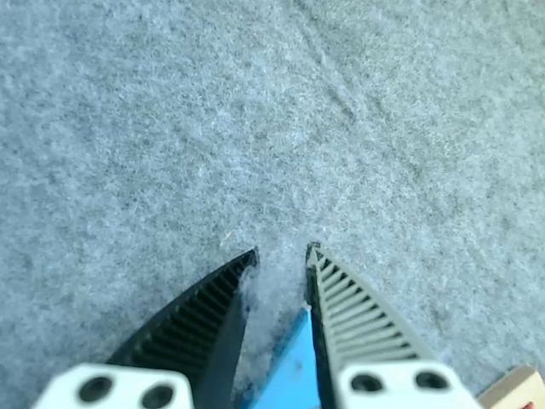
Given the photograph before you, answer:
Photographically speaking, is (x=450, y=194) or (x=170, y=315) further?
(x=450, y=194)

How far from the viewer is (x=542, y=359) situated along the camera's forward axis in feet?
0.574

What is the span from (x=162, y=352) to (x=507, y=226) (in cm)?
15.8

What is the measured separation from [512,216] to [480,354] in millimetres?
62

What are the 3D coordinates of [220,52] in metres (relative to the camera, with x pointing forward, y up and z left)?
(0.143, 0.056, 0.019)

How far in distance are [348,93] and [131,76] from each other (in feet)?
0.271

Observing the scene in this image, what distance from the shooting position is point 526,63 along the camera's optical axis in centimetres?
18.0

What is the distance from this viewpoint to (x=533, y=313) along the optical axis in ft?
0.573

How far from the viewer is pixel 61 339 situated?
0.124 m

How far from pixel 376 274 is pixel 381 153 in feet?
0.161

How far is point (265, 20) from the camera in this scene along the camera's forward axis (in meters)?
0.148

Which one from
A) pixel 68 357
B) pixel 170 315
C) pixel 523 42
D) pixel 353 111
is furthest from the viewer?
pixel 523 42

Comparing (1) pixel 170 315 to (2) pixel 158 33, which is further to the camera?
(2) pixel 158 33

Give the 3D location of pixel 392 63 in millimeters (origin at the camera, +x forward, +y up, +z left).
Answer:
(160, 58, -50)

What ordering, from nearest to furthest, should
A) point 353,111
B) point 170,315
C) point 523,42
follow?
1. point 170,315
2. point 353,111
3. point 523,42

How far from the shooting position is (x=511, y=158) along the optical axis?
17.4 cm

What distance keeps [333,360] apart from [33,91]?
0.124 meters

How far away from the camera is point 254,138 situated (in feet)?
0.475

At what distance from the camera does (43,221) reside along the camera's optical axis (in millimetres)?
125

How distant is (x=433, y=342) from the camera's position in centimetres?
16.0

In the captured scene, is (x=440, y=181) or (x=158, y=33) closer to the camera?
(x=158, y=33)

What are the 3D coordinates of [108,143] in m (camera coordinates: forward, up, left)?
(0.132, 0.021, 0.056)

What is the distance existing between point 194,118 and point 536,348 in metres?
0.180
